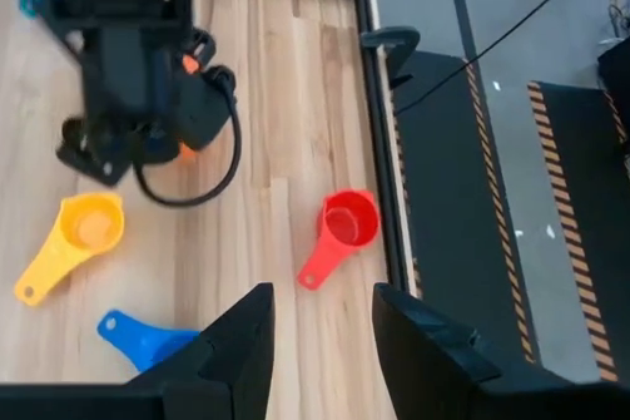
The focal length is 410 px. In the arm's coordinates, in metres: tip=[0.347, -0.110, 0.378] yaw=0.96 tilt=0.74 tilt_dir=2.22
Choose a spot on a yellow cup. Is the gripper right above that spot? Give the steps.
Yellow cup: pixel (85, 233)
Spot straight below the gripper: (207, 352)
Gap right in the picture ≈ -0.143 m
Gap up in the picture ≈ 0.122 m
Picture right, in the arm's axes = (cos(yaw), sin(yaw)) = (cos(0.96), sin(0.96)) = (0.574, 0.819)
Picture up, in the arm's axes = (-sin(yaw), cos(yaw)) = (-0.819, 0.574)
Move = gap right × picture right + gap up × picture up = -0.143 × (0.574, 0.819) + 0.122 × (-0.819, 0.574) = (-0.182, -0.047) m
Goal = tip + move = (0.347, -0.110) + (-0.182, -0.047) = (0.165, -0.157) m
Length of the move = √((-0.182)² + (-0.047)²) = 0.188 m
Lined up (within 0.02 m)? 0.188 ≥ 0.02, so no
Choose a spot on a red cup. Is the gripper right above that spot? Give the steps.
Red cup: pixel (350, 213)
Spot straight below the gripper: (207, 352)
Gap right in the picture ≈ 0.175 m
Gap up in the picture ≈ 0.180 m
Picture right, in the arm's axes = (cos(yaw), sin(yaw)) = (cos(0.96), sin(0.96)) = (0.574, 0.819)
Picture up, in the arm's axes = (-sin(yaw), cos(yaw)) = (-0.819, 0.574)
Move = gap right × picture right + gap up × picture up = 0.175 × (0.574, 0.819) + 0.180 × (-0.819, 0.574) = (-0.047, 0.247) m
Goal = tip + move = (0.347, -0.110) + (-0.047, 0.247) = (0.300, 0.137) m
Length of the move = √((-0.047)² + 0.247²) = 0.251 m
Lined up (within 0.02 m)? 0.251 ≥ 0.02, so no
